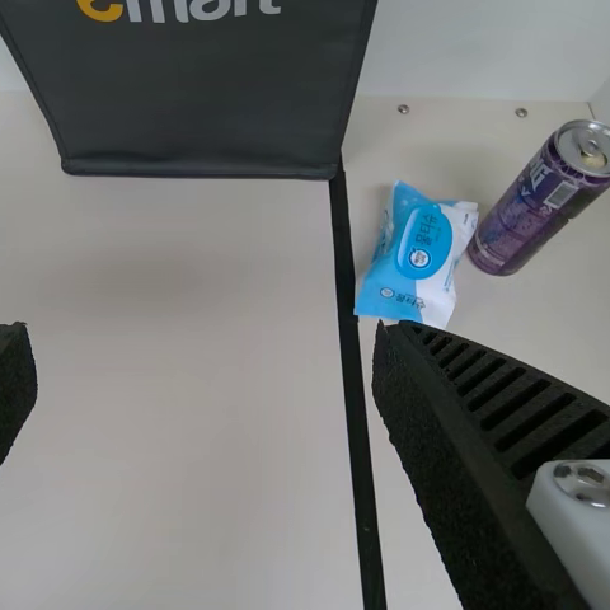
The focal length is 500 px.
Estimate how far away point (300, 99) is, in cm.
45.0
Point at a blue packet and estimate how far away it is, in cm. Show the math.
Pixel: (408, 285)
Opposite edges: (376, 247), (454, 270)
Apparent size = √((454 − 376)² + (270 − 247)²) = 81 px
Physical size ≈ 7.3 cm
Depth = focal length × physical size ÷ apparent size = 500 × 7.3 ÷ 81 = 45.1 cm
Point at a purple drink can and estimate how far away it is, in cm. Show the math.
Pixel: (581, 162)
Opposite edges: (521, 173), (569, 220)
Apparent size = √((569 − 521)² + (220 − 173)²) = 67 px
Physical size ≈ 5.3 cm
Depth = focal length × physical size ÷ apparent size = 500 × 5.3 ÷ 67 = 39.6 cm
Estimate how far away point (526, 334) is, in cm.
46.7
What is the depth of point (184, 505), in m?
0.40
